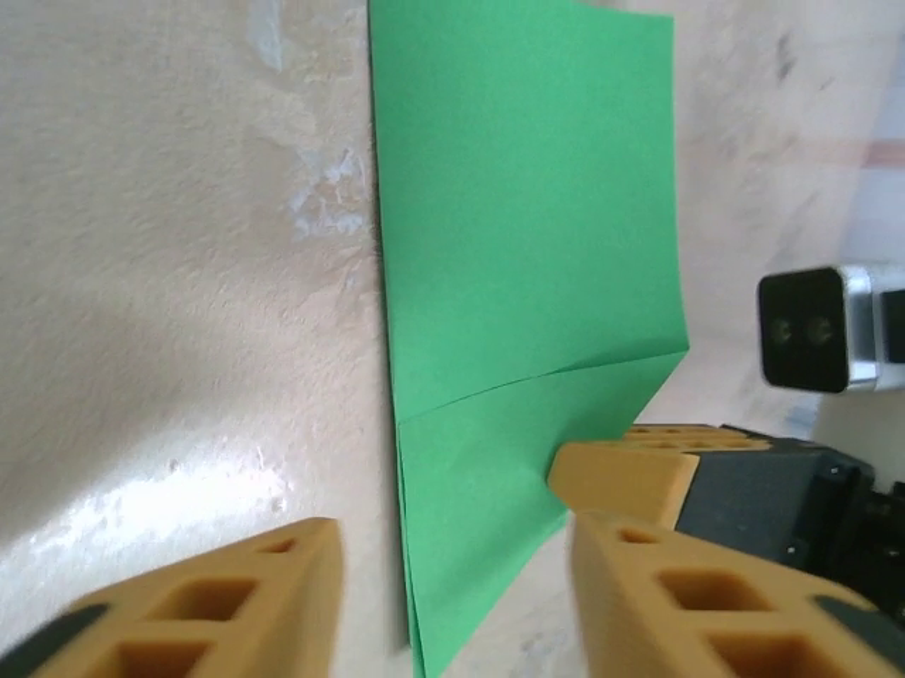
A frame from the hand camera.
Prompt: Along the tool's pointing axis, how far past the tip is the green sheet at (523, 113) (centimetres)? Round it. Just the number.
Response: 9

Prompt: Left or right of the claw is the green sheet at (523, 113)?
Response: right

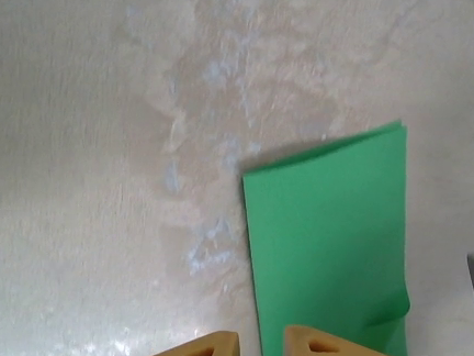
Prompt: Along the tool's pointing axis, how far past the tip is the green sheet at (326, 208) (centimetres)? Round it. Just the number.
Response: 10

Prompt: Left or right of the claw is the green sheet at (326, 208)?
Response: right

